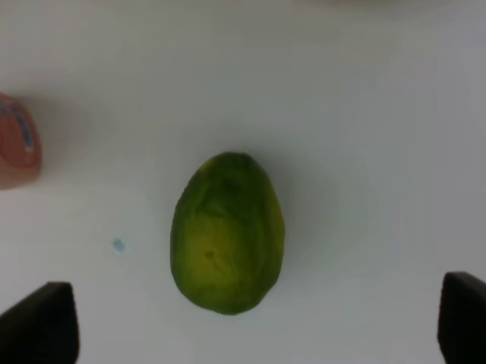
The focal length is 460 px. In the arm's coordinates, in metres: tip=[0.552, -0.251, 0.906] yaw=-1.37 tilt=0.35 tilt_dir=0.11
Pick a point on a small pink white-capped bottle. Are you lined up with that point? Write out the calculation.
Small pink white-capped bottle: pixel (14, 143)
Spot straight below the gripper: (235, 234)
Offset right in the picture ~ -0.116 m
Offset up in the picture ~ 0.044 m
Picture right, in the arm's axes = (cos(yaw), sin(yaw)) = (cos(-1.37), sin(-1.37)) = (0.199, -0.980)
Picture up, in the arm's axes = (-sin(yaw), cos(yaw)) = (0.980, 0.199)
Move = offset right * picture right + offset up * picture up = -0.116 * (0.199, -0.980) + 0.044 * (0.980, 0.199) = (0.020, 0.122) m
Goal = tip + move = (0.552, -0.251) + (0.020, 0.122) = (0.572, -0.129) m
Distance to move = sqrt(0.020**2 + 0.122**2) = 0.124 m
Lined up (within 0.02 m)? 0.124 >= 0.02, so no
